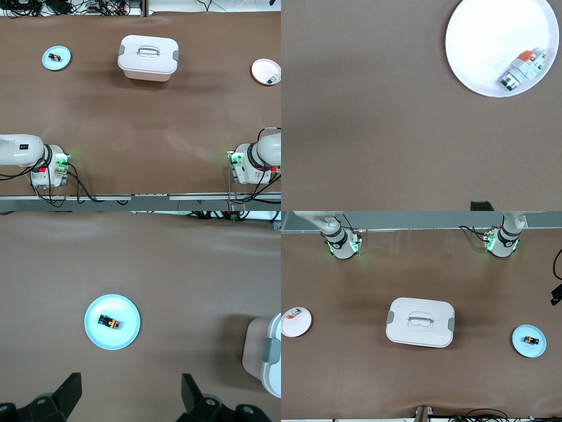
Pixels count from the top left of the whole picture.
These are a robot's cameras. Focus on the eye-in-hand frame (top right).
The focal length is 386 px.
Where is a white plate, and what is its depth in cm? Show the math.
Location: (484, 33)
Endpoints: (444, 40), (559, 40)
Apparent span = 559 - 444 = 115 px
Physical span ≈ 18.9 cm
Distance from the camera = focal length * physical span / apparent span = 386 * 18.9 / 115 = 63.4 cm
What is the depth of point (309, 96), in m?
0.638
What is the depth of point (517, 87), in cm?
62.4
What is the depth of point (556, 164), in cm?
67.6
